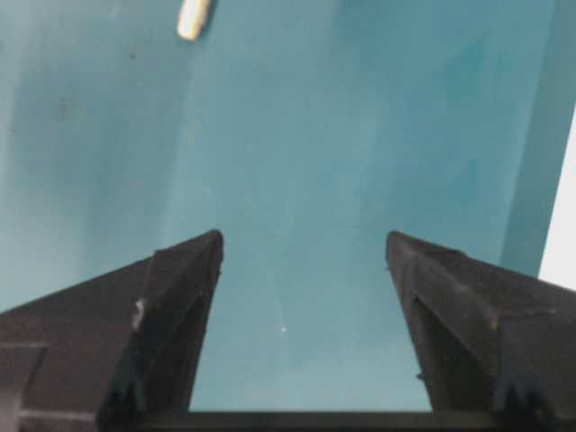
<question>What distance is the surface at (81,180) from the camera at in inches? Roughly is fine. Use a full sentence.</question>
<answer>The camera is separated from the surface at (81,180) by 10in.</answer>
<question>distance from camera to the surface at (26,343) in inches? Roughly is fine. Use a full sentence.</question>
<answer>The distance from the camera to the surface at (26,343) is 3in.</answer>
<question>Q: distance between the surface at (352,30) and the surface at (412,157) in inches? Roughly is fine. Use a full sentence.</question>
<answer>The estimated distance from the surface at (412,157) to the surface at (352,30) is 2in.</answer>
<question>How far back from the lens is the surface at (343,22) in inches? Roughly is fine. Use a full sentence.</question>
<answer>Seen from the camera, the surface at (343,22) lies at a depth of 10in.</answer>
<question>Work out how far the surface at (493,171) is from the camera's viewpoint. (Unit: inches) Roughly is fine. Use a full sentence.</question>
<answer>Along the camera's viewing axis, the surface at (493,171) is 10in out.</answer>
